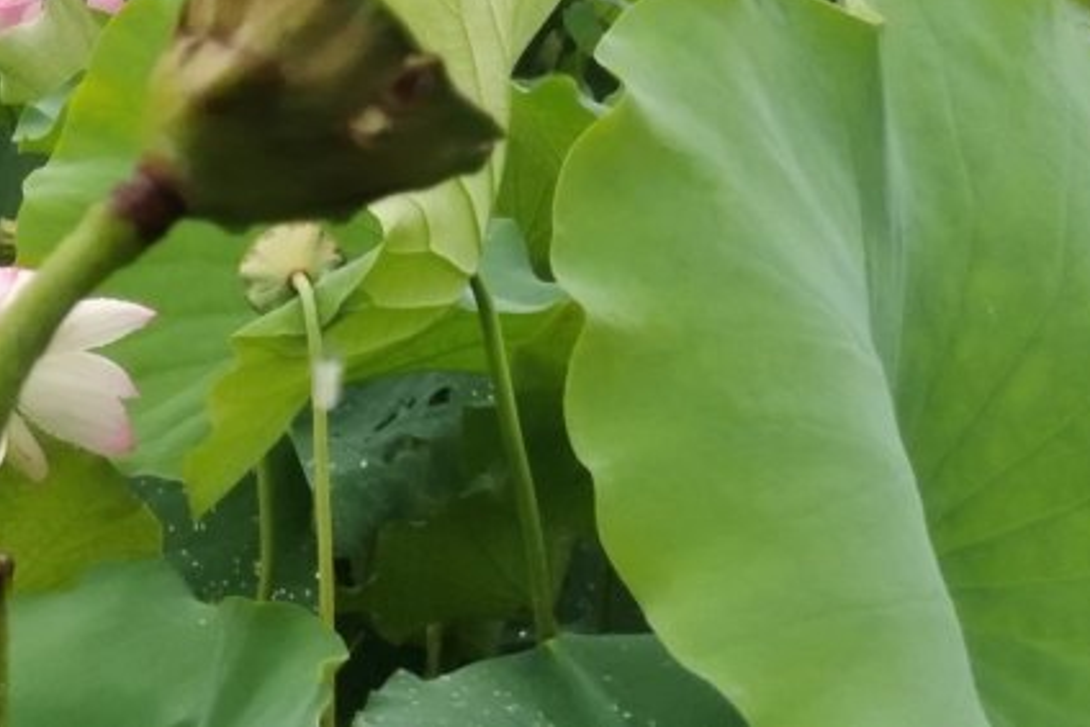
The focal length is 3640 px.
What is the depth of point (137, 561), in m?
1.84
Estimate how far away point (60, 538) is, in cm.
186.7
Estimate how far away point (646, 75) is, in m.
1.78
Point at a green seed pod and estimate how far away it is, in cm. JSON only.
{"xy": [296, 80], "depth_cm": 117.2}
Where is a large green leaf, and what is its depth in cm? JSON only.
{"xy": [443, 219], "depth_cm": 181.8}
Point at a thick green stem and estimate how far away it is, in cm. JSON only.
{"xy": [518, 463], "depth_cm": 191.7}
